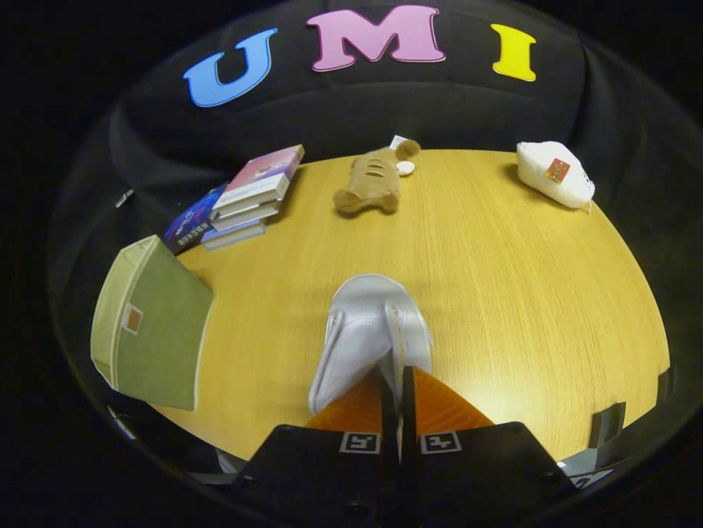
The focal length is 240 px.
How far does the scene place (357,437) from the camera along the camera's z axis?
63 mm

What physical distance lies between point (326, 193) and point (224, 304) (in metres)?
0.336

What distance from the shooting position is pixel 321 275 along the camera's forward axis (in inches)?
14.48

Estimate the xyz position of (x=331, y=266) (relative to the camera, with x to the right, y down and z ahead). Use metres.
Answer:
(-0.032, 0.004, 0.373)

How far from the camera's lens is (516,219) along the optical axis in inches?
13.29

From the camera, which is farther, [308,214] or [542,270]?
[308,214]

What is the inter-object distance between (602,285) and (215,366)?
0.636 metres

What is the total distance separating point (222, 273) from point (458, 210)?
47.6cm

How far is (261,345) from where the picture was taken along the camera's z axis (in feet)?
1.046

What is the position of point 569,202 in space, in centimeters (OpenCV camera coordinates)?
(39.4, -14.2, 29.7)

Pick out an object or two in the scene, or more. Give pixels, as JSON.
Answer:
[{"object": "white shoe", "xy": [370, 330]}]

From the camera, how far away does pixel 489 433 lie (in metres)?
0.053

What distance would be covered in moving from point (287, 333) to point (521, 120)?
83.9cm

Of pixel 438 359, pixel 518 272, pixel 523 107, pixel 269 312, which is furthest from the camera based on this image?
pixel 523 107

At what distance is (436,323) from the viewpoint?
268mm

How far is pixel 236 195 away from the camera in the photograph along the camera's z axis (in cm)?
43.4

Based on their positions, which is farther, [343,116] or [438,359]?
[343,116]

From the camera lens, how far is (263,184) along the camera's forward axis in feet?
1.408
